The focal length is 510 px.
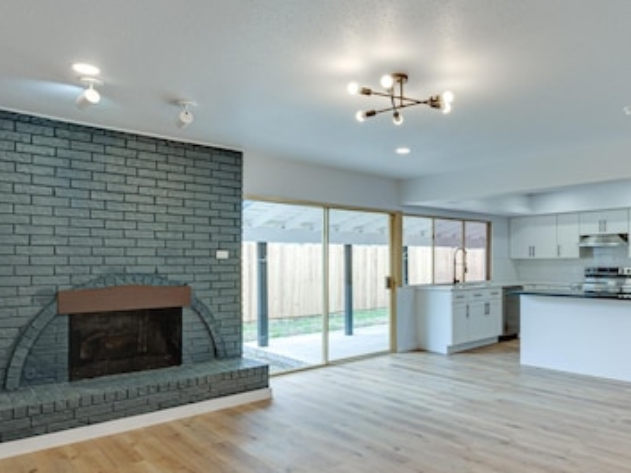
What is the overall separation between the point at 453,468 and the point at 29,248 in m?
3.62

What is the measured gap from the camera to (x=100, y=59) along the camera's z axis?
317 centimetres

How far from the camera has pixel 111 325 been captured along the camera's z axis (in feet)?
15.4

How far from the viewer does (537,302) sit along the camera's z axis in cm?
579

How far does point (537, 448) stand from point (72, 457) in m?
3.17

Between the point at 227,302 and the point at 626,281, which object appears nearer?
the point at 227,302

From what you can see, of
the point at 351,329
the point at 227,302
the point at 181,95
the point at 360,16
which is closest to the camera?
the point at 360,16

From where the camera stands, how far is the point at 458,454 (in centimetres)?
322

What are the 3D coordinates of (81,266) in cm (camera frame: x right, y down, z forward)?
(-193, 27, 454)

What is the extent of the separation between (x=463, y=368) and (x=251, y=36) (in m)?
4.58

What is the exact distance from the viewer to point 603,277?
24.2 feet

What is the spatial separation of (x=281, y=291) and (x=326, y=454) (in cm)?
281

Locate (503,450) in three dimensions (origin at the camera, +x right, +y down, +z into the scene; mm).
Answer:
(1289, 1470, 3234)

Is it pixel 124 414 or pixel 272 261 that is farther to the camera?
pixel 272 261

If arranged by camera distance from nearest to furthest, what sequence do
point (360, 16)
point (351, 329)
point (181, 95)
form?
point (360, 16)
point (181, 95)
point (351, 329)

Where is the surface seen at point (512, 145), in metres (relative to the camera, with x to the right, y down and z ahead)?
(1.95, -0.89, 4.81)

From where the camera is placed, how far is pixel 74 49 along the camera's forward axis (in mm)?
3033

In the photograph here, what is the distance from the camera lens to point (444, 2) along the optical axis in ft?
7.45

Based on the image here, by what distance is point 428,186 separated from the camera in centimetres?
661

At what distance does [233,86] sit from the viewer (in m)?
3.53

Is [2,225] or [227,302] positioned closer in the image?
[2,225]

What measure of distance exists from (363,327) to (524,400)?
9.09ft

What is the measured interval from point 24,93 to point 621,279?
766cm
